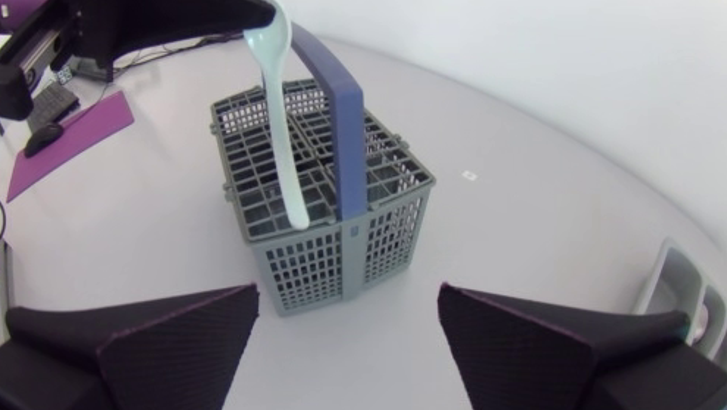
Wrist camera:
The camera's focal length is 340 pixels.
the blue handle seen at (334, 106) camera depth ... 0.171 meters
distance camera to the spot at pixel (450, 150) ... 0.483 meters
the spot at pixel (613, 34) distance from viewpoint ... 0.390 meters
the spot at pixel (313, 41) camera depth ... 0.201 meters
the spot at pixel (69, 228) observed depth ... 0.348 meters
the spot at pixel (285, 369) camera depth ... 0.258 meters
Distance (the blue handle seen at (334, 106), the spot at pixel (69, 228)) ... 0.459 meters
